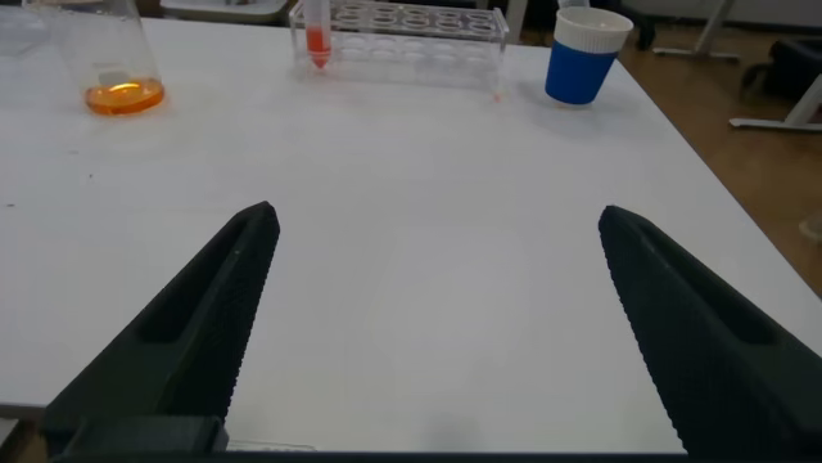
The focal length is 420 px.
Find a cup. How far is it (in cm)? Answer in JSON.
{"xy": [592, 30], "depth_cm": 41.6}
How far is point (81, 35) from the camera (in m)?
0.369
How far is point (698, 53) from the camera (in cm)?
270.1
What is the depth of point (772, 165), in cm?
180.4
